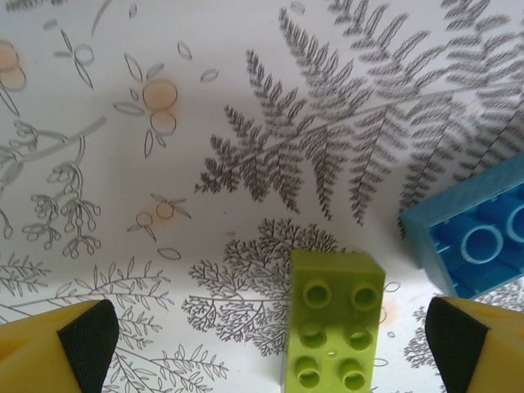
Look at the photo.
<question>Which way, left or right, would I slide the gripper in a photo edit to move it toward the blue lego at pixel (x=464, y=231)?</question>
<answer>right</answer>
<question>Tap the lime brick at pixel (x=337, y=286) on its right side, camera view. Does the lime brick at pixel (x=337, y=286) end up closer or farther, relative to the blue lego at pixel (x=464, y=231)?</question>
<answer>farther</answer>
